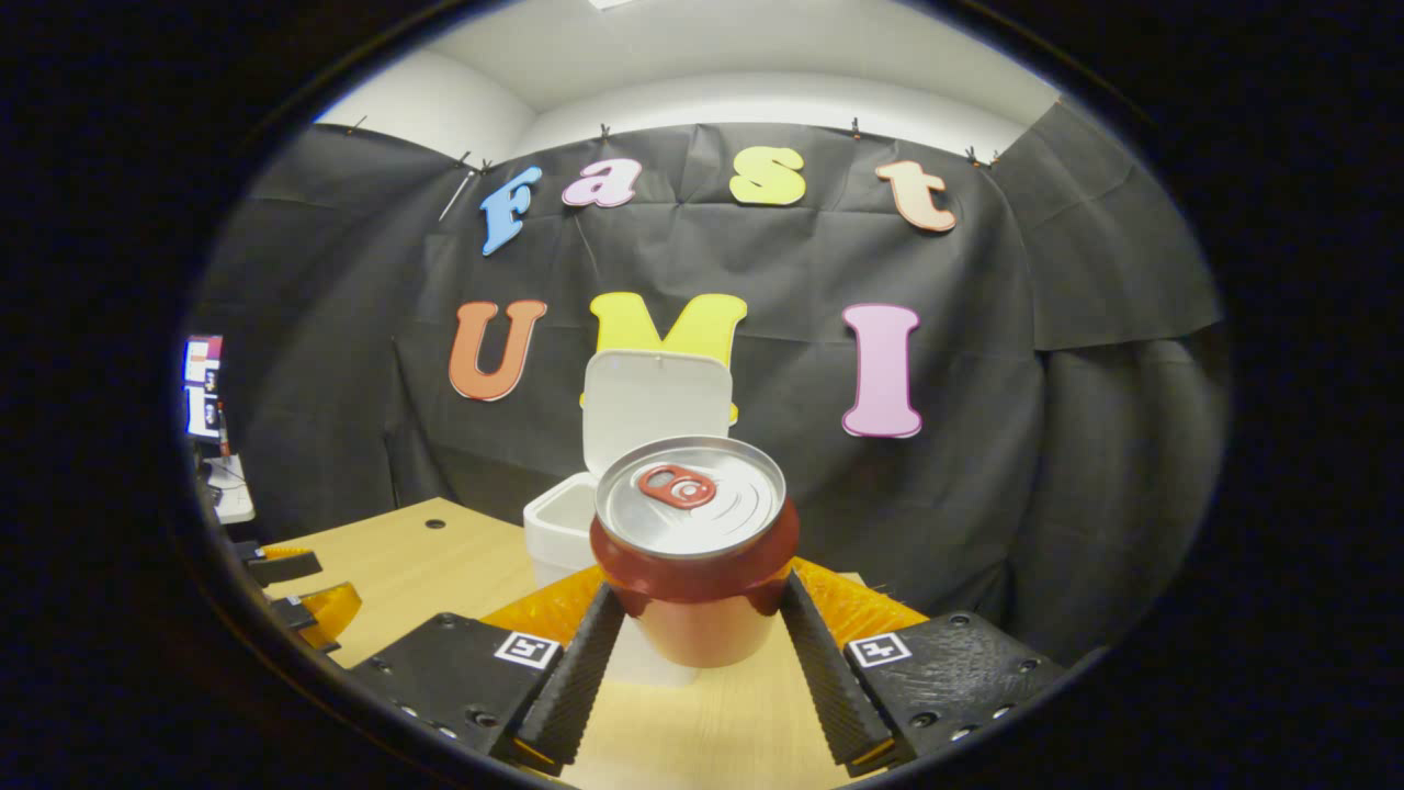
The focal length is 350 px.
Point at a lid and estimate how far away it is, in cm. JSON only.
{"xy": [655, 391], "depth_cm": 43.1}
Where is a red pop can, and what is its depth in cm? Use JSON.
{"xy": [694, 528], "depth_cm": 9.0}
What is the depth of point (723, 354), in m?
0.69
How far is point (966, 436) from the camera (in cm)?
57.6
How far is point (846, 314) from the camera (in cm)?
63.4
